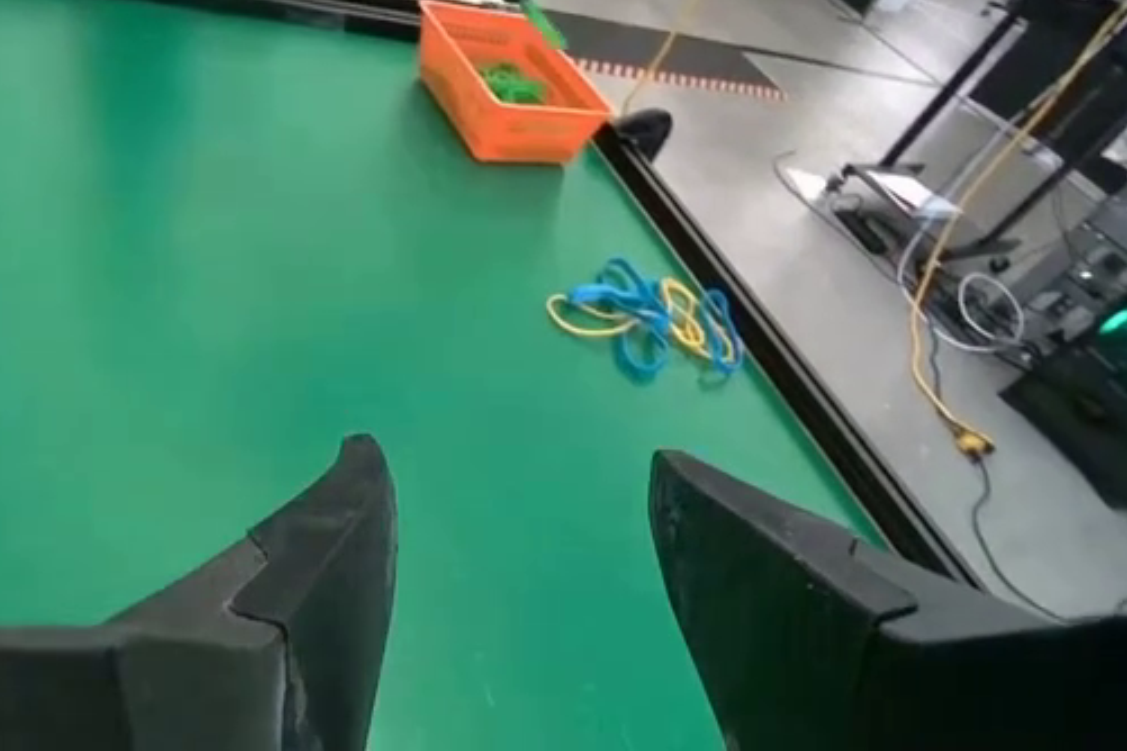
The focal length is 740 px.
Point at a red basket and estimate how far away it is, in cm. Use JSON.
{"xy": [514, 133], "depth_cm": 53.9}
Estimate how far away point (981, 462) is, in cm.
199.8
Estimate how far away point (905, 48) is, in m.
4.548
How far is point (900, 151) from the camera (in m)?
2.926
